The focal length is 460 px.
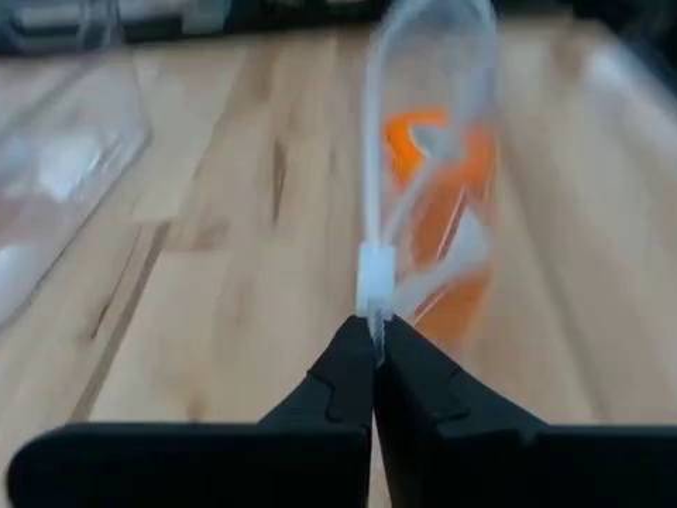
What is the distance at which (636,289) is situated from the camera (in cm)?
24.5

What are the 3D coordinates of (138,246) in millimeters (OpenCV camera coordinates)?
(-132, -5, 298)

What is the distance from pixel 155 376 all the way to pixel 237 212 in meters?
0.129

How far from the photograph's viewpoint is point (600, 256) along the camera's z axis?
0.264 metres

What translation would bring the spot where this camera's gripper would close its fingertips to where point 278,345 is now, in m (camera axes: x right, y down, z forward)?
(-0.039, 0.027, 0.126)

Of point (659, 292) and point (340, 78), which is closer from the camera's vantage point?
point (659, 292)

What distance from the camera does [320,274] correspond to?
10.60 inches

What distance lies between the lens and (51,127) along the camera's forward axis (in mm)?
426

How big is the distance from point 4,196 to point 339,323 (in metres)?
0.294

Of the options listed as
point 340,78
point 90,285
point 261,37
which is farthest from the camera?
point 261,37

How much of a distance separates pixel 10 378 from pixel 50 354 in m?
0.021

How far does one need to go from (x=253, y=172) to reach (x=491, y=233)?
179 mm

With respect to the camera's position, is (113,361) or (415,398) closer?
(415,398)

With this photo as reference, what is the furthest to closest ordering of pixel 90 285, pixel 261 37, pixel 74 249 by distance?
pixel 261 37 → pixel 74 249 → pixel 90 285

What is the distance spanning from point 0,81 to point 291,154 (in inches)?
15.87

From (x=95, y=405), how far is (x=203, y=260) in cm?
10.2

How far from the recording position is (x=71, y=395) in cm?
22.2

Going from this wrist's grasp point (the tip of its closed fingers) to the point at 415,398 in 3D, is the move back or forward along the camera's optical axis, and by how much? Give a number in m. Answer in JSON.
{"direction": "back", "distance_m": 0.044}

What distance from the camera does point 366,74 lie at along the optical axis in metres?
0.458

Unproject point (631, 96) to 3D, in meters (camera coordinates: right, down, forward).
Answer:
(0.247, -0.133, 0.389)

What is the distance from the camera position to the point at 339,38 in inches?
20.92

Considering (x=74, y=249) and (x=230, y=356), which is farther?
(x=74, y=249)

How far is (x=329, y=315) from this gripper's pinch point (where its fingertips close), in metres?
0.139

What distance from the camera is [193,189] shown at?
0.338 meters

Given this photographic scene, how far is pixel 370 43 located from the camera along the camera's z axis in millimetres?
515

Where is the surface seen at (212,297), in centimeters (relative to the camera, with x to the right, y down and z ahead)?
(-7.3, 2.5, 26.2)

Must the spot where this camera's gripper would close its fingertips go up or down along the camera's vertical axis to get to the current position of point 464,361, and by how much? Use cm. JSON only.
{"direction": "down", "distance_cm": 3.2}
